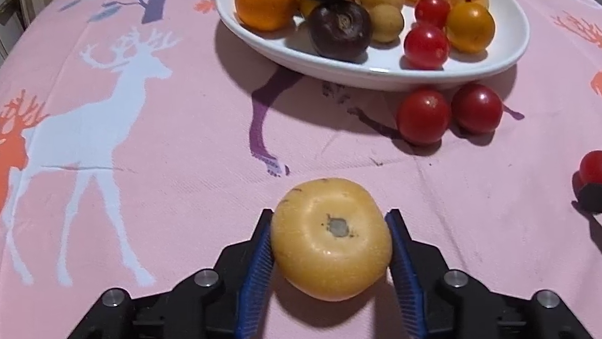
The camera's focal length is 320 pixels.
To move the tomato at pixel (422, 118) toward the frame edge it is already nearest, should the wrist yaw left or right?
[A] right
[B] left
[B]
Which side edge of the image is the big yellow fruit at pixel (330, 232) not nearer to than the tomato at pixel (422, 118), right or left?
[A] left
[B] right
[B]
